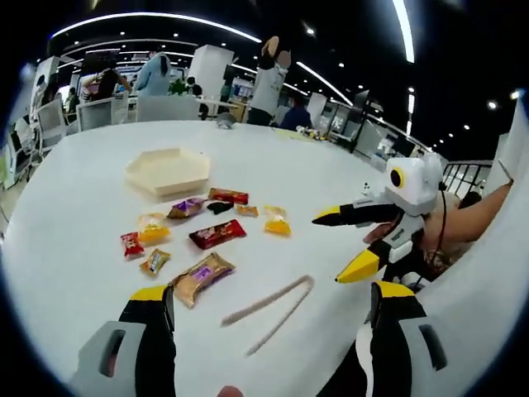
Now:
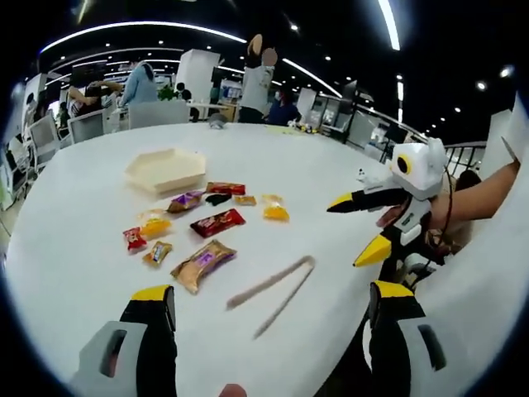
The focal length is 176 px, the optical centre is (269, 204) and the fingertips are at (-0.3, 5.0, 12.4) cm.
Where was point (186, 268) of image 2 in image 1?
[183, 281]
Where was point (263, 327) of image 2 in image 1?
[256, 346]
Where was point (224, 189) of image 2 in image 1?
[227, 197]
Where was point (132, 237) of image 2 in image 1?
[130, 243]
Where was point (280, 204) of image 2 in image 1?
[283, 218]
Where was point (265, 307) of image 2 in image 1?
[259, 327]
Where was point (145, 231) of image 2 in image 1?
[143, 238]
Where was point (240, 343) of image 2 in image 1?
[233, 359]
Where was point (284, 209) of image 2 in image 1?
[287, 223]
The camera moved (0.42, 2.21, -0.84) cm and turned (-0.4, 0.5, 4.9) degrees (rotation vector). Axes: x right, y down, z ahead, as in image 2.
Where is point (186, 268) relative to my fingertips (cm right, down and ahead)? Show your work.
Same point in image 1: (183, 281)
Lens distortion: too large to triangulate
Estimated depth ≈ 18.1 cm
Right of the camera ≈ -9.8 cm
Down from the camera ≈ 7.5 cm
Offset = (right, down, depth) - fingertips = (-9.8, 7.5, 18.1) - (-0.3, 5.0, 12.4) = (-9.5, 2.5, 5.7) cm
Would the fingertips close on that exact spot? no
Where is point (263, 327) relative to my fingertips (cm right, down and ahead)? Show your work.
Same point in image 1: (256, 346)
Lens distortion: too large to triangulate
Estimated depth ≈ 15.6 cm
Right of the camera ≈ -0.6 cm
Down from the camera ≈ 13.4 cm
Offset = (right, down, depth) - fingertips = (-0.6, 13.4, 15.6) - (-0.3, 5.0, 12.4) = (-0.3, 8.4, 3.2) cm
Would the fingertips close on that exact spot? no
